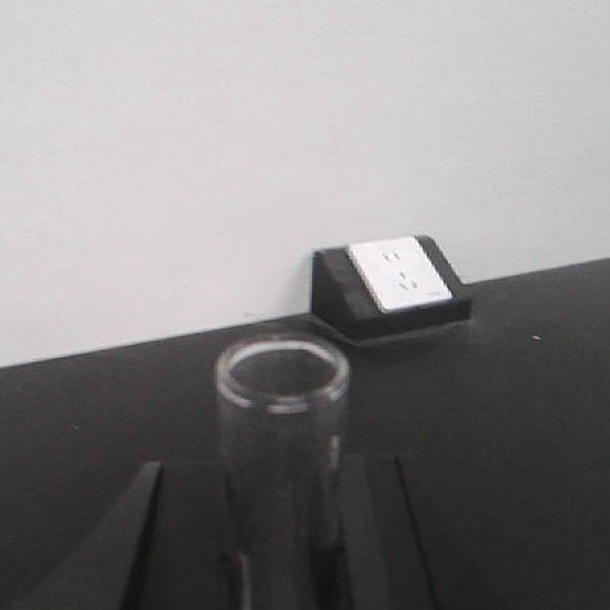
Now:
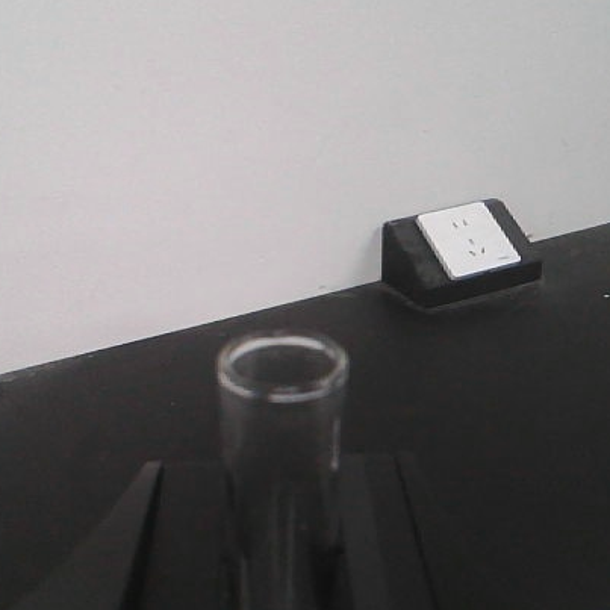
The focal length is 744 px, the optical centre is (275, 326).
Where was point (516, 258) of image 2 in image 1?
[447, 294]
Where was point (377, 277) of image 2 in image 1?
[305, 308]
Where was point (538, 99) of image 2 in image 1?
[469, 140]
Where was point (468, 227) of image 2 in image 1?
[399, 261]
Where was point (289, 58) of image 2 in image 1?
[223, 70]
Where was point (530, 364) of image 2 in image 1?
[460, 399]
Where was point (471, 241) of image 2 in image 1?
[403, 274]
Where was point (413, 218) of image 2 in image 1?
[344, 247]
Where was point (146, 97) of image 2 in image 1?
[65, 94]
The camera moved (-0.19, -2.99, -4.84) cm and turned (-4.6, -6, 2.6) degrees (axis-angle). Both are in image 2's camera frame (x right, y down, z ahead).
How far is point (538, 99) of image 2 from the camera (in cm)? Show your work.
In image 1: (469, 140)
Lens distortion: small
Without the rotation = (469, 140) rotated by (4.6, 6, -2.6) degrees = (550, 56)
Disparity in y = 56 - 99 = -43 px
Pixels from centre = 56 - 326 = -270 px
Depth = (focal length * move down - pixels from centre * move ahead) / disparity = (744 * (-2.99) - (-270) * (-4.84)) / (-43) = (-2224.56 - 1306.8) / (-43) = -3531.36 / (-43) = 82.1 cm
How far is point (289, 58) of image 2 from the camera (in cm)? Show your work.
In image 1: (223, 70)
Lens distortion: small
Without the rotation = (223, 70) rotated by (4.6, 6, -2.6) degrees = (287, 3)
Disparity in y = 3 - 58 = -55 px
Pixels from centre = 3 - 326 = -323 px
Depth = (focal length * move down - pixels from centre * move ahead) / disparity = (744 * (-2.99) - (-323) * (-4.84)) / (-55) = (-2224.56 - 1563.32) / (-55) = -3787.88 / (-55) = 68.9 cm
